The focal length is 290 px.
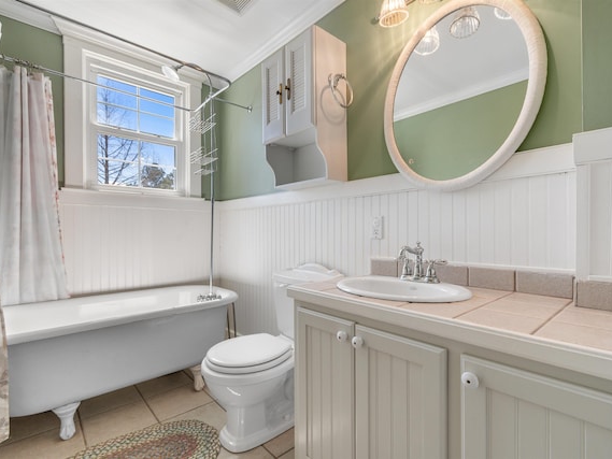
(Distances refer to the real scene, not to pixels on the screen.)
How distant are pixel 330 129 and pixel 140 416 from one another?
2.01m

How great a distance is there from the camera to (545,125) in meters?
1.08

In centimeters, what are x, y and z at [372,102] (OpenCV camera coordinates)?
(37, -71, 164)

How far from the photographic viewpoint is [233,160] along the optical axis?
277cm

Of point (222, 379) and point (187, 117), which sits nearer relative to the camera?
point (222, 379)

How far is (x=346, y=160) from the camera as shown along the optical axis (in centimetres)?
176

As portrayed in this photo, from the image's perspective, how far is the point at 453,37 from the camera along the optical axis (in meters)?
1.31

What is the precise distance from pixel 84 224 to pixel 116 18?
1500 millimetres

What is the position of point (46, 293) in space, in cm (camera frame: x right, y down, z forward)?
(-178, 44, 201)

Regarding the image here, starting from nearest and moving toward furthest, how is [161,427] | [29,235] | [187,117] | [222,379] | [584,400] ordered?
[584,400] → [222,379] → [161,427] → [29,235] → [187,117]

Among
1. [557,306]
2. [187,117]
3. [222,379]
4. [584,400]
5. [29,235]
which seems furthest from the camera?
[187,117]

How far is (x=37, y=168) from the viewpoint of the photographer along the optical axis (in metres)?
1.98

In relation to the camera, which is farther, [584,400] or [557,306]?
[557,306]

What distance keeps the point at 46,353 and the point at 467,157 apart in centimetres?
220

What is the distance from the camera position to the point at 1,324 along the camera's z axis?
134 centimetres

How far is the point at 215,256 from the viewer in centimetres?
293

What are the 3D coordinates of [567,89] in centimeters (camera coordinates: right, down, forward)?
(92, -49, 104)

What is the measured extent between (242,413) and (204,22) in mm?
2490

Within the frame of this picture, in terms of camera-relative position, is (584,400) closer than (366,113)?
Yes

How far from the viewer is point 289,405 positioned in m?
1.67

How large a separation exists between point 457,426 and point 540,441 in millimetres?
182

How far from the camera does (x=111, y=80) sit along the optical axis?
2.45 m

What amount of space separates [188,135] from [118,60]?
759 mm
